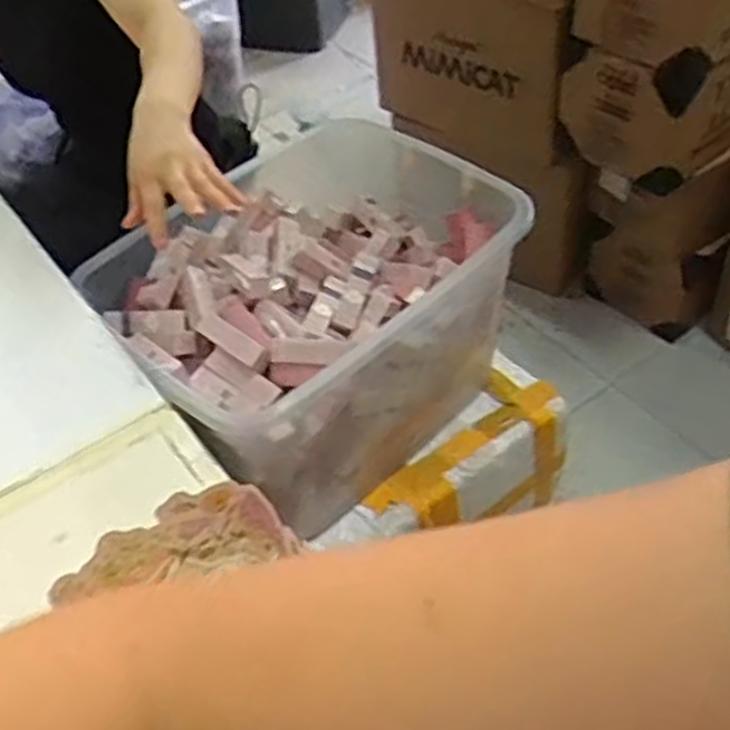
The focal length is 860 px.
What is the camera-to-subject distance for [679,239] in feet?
5.59

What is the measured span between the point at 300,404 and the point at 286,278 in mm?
236

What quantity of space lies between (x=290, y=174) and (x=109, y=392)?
0.66 metres

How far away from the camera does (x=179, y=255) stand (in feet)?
4.08

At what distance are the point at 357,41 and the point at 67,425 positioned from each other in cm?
214.1

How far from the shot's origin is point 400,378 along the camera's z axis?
1194 mm

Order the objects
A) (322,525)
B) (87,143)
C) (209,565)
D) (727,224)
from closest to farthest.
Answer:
(209,565), (322,525), (87,143), (727,224)

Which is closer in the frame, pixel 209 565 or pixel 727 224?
pixel 209 565

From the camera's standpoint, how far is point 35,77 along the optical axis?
1.35 meters

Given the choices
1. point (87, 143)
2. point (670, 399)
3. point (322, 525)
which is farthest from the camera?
point (670, 399)

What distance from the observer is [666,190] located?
5.335 feet

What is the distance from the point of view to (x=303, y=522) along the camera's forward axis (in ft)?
4.11

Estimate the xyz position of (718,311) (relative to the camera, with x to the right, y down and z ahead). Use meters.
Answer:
(0.724, -0.107, 1.775)

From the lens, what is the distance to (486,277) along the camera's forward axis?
122.2cm

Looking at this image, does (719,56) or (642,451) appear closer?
(719,56)

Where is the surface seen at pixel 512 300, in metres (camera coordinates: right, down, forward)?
(0.327, -0.140, 1.921)

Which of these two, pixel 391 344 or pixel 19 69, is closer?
pixel 391 344

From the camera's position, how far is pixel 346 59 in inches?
105.65

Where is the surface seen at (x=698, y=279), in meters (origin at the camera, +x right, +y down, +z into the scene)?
(0.675, -0.171, 1.758)

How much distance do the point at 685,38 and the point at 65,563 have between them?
48.34 inches

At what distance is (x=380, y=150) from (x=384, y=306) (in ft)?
0.96

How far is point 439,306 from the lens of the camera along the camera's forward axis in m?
1.22

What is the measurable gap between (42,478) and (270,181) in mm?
796
